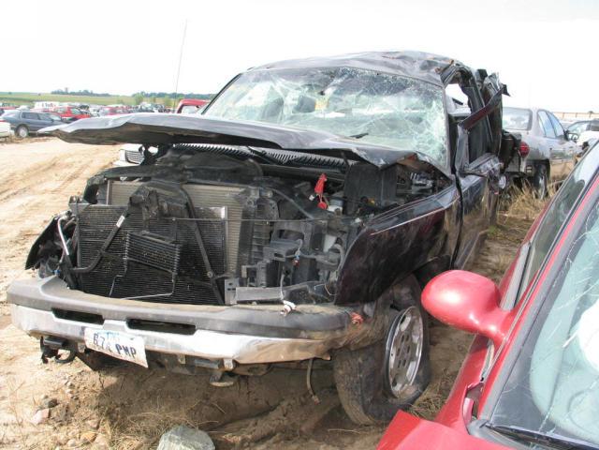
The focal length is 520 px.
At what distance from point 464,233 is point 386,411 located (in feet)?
4.88

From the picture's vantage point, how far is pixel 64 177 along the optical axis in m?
11.6

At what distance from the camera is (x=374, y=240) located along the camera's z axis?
2451 millimetres

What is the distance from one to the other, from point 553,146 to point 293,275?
7.56 m

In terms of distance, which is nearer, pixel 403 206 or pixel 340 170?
pixel 403 206

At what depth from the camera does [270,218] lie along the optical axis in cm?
275

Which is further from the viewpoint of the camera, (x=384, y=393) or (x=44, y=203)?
(x=44, y=203)

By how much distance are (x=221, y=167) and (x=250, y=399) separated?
55.7 inches

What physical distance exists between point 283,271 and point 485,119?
10.3ft

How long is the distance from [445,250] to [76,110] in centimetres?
3405

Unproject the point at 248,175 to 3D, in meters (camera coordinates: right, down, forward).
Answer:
(-0.29, -0.28, 2.98)

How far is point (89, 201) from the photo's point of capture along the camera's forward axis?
3459 millimetres

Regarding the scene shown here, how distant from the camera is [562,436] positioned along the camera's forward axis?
1.14 metres

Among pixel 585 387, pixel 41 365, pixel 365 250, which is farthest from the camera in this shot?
pixel 41 365

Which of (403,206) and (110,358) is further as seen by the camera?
(110,358)

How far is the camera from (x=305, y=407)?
3088 mm

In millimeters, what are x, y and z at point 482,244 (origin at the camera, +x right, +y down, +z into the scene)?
(1653, 173, 4738)

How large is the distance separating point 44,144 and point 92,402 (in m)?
20.6

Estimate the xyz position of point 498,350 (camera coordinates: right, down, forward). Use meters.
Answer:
(0.54, 0.34, 1.43)

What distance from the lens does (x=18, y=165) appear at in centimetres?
1350

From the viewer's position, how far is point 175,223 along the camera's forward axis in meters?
2.79

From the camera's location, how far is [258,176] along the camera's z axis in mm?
2918

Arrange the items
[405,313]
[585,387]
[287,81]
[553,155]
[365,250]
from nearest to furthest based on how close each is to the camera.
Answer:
[585,387] → [365,250] → [405,313] → [287,81] → [553,155]
